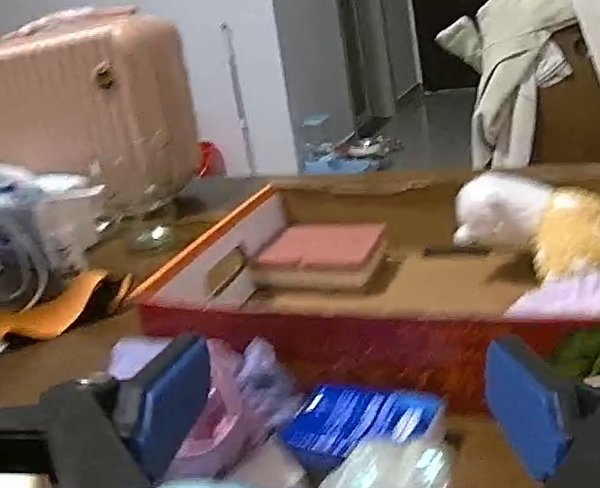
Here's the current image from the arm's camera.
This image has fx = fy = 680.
Point column 301, row 39 appears at a camera distance of 313 cm.
Depth-wise, of point column 311, row 113 and point column 373, row 120, the nearer is point column 311, row 113.
From where the picture was taken, point column 99, row 148 is about 76 cm away.
Of point column 175, row 4 and point column 581, row 413, the one with the larger depth is point column 175, row 4.
Point column 262, row 37 is at a depth of 292 cm.
Measured in 3D, the distance from point column 301, row 39 to point column 373, row 120 is 124 cm.
Point column 262, row 37 lies at a distance from point column 581, row 413 of about 298 cm.
